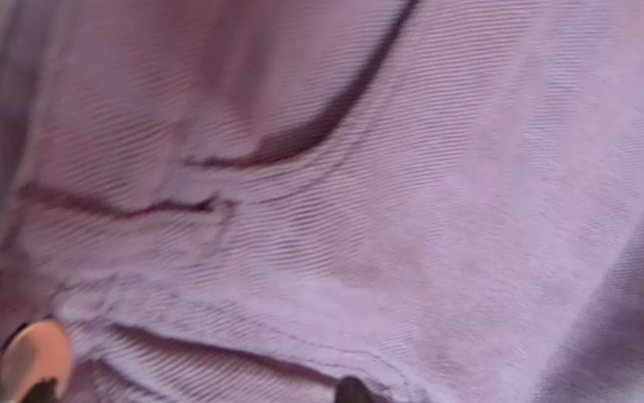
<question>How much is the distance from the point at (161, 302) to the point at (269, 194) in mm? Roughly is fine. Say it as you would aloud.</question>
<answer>Thirty-six millimetres</answer>
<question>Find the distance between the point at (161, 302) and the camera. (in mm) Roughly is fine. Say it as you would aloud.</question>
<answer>One hundred twenty-eight millimetres</answer>
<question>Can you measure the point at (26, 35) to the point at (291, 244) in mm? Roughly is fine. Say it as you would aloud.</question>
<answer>Eighty-two millimetres</answer>
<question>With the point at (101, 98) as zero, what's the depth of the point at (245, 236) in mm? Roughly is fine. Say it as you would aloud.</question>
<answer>Thirty-four millimetres</answer>
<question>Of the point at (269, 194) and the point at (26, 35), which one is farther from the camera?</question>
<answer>The point at (269, 194)</answer>
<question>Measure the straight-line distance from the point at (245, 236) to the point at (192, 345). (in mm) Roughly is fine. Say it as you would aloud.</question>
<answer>Thirty-one millimetres</answer>
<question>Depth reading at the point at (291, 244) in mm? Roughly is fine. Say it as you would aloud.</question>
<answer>One hundred forty-four millimetres</answer>
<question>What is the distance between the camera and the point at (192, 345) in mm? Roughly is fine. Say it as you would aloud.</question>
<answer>One hundred forty-one millimetres</answer>
